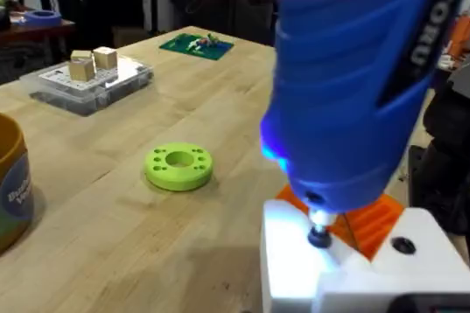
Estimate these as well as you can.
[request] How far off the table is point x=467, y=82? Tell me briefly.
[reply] It's 16.7 cm up.
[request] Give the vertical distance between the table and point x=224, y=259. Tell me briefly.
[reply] It's 0.0 cm up.
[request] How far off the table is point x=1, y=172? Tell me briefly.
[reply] Its height is 8.9 cm.
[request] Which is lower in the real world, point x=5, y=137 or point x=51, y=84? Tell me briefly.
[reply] Point x=51, y=84 is lower.
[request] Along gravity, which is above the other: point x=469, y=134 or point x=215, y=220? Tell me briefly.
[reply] It's point x=469, y=134.
